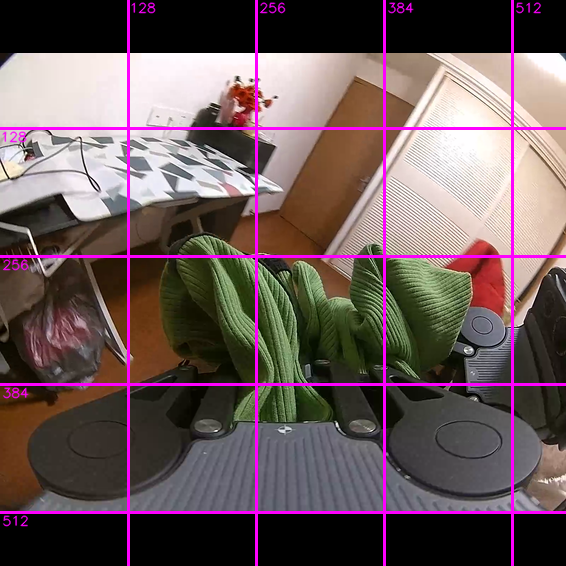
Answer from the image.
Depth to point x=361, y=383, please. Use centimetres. 8 cm.
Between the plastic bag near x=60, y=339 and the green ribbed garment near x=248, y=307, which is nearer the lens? The green ribbed garment.
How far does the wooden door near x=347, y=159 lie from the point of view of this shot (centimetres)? 247 cm.
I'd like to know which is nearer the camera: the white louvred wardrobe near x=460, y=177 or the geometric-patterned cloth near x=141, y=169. The geometric-patterned cloth.
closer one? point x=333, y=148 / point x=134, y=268 Point x=134, y=268.
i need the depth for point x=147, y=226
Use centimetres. 127 cm.
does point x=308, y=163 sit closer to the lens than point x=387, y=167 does No.
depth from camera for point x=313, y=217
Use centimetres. 283 cm.
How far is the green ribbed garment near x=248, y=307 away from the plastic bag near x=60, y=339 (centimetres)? 81 cm.
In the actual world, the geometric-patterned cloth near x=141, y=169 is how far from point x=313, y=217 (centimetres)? 234 cm.
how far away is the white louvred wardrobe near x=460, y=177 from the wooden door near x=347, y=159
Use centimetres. 120 cm.
